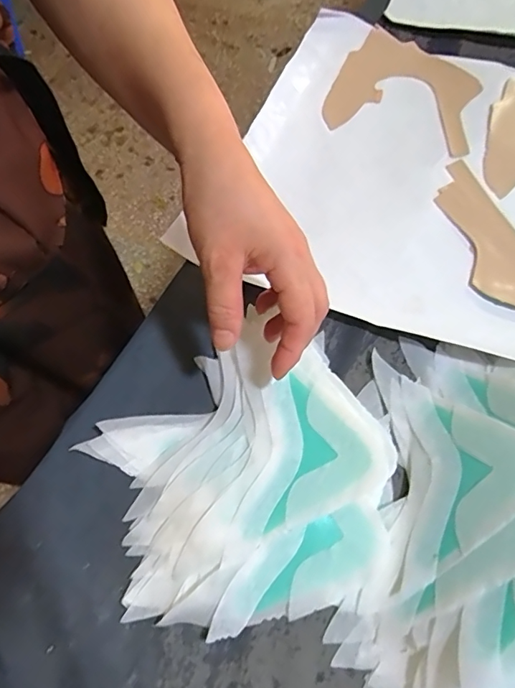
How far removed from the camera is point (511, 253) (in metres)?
0.433

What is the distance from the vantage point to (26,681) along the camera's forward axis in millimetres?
305

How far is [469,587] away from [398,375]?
0.526 ft

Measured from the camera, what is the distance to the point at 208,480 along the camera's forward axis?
1.100 ft

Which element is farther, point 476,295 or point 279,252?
point 476,295

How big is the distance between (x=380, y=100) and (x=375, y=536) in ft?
1.493

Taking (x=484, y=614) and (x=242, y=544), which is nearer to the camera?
(x=484, y=614)

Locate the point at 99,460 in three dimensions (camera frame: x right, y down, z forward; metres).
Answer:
(-0.120, 0.089, 0.366)

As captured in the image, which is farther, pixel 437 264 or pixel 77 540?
pixel 437 264

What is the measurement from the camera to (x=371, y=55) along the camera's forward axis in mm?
559

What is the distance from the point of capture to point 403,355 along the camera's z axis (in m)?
0.400

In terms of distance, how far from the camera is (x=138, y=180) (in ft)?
5.241

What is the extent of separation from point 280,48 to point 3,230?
185.4 centimetres

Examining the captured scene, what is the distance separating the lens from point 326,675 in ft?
0.988

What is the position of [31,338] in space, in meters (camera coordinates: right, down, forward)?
(-0.242, -0.006, 0.514)

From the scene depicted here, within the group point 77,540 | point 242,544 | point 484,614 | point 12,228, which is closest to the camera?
point 484,614

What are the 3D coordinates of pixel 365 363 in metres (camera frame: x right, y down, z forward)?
(0.089, 0.016, 0.395)

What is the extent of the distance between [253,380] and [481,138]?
13.79 inches

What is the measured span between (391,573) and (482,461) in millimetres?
94

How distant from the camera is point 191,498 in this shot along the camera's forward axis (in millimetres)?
333

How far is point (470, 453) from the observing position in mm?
326

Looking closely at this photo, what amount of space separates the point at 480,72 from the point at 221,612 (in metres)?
0.593

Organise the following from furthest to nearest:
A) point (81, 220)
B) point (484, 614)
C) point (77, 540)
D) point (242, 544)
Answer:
point (81, 220) > point (77, 540) > point (242, 544) > point (484, 614)
